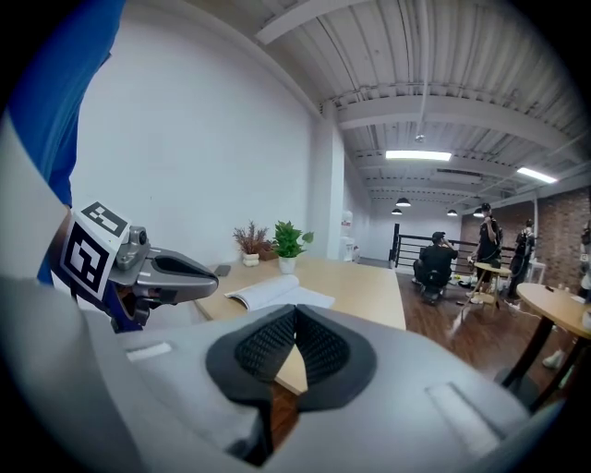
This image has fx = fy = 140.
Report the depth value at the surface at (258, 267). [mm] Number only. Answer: 844
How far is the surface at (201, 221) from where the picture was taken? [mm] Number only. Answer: 733
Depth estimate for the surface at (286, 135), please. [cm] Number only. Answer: 126.8
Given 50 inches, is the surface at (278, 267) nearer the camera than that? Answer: Yes
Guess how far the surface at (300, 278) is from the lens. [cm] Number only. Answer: 70.2
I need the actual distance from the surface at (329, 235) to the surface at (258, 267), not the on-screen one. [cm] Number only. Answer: 112.7
